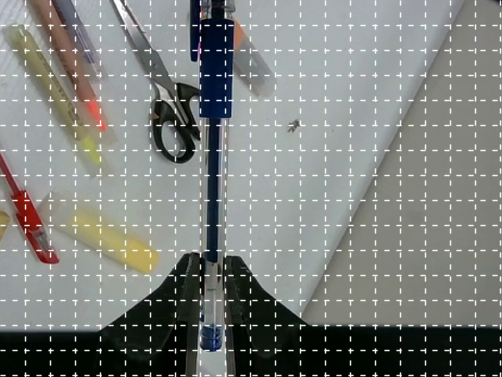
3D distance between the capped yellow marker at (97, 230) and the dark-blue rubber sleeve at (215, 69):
0.235 m
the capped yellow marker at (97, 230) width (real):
0.026 m
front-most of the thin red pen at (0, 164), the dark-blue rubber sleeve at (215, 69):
The dark-blue rubber sleeve
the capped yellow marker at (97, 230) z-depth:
0.326 m
